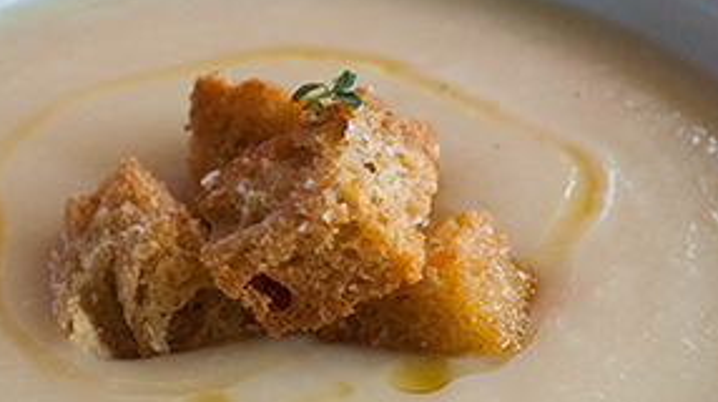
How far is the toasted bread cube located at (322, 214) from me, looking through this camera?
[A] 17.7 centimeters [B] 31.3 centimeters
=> B
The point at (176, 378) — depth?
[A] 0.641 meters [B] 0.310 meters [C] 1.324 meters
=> B
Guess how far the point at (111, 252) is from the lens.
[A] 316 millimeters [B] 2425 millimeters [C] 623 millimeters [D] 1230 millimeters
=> A
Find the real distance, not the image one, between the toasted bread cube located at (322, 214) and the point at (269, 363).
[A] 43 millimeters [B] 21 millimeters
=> B
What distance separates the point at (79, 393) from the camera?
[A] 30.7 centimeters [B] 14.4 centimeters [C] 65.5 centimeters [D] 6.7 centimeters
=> A
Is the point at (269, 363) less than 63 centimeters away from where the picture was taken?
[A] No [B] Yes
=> B
